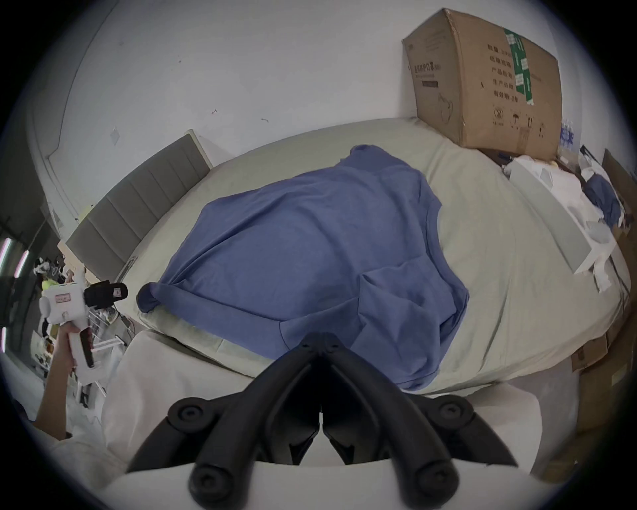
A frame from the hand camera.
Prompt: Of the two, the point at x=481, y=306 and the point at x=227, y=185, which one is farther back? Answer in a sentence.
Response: Measured from the camera, the farther of the point at x=481, y=306 and the point at x=227, y=185 is the point at x=227, y=185.

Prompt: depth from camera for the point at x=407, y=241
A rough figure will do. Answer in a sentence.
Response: The point at x=407, y=241 is at a depth of 24cm.

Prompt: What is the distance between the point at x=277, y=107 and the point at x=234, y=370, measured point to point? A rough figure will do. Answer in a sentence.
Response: The Euclidean distance from the point at x=277, y=107 to the point at x=234, y=370 measures 130cm.

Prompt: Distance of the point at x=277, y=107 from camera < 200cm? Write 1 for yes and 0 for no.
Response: 1

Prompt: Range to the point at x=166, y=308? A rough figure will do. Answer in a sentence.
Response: The range from the camera to the point at x=166, y=308 is 31cm.

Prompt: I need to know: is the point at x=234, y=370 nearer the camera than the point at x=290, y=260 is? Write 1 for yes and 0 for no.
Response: 1

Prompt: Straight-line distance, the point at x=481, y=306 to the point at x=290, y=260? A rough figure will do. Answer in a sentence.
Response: The point at x=290, y=260 lies at a distance from the point at x=481, y=306 of about 27cm.

